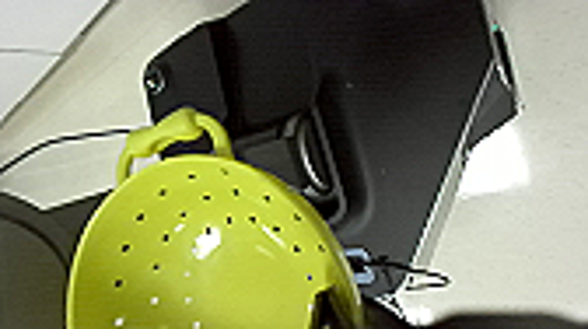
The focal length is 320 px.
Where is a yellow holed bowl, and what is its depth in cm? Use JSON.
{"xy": [236, 260], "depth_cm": 15.4}
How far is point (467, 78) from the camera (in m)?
0.384
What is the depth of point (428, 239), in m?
0.431
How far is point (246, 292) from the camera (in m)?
0.152
